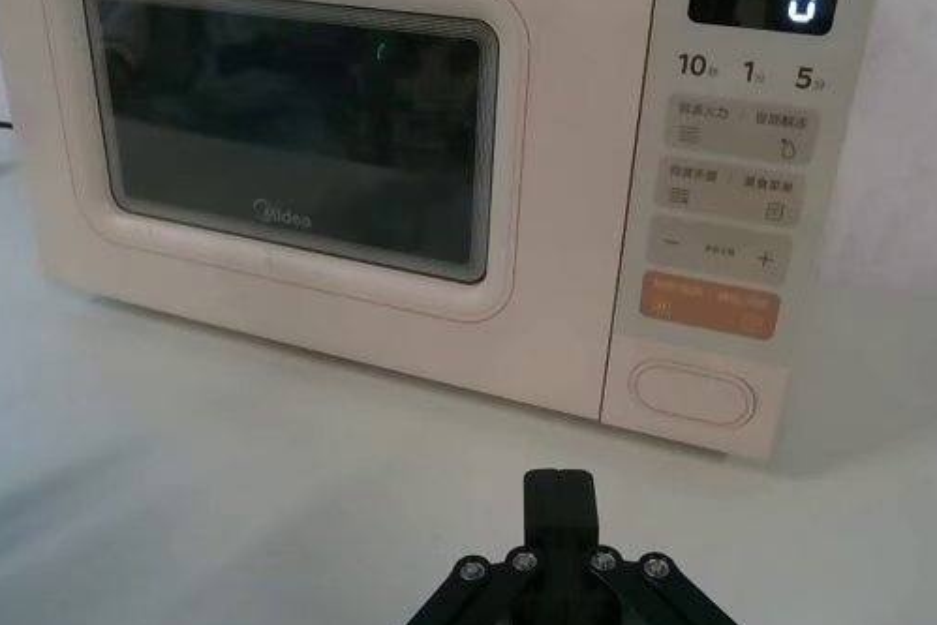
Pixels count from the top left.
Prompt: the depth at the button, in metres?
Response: 0.336 meters

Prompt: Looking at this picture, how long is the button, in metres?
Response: 0.057 meters

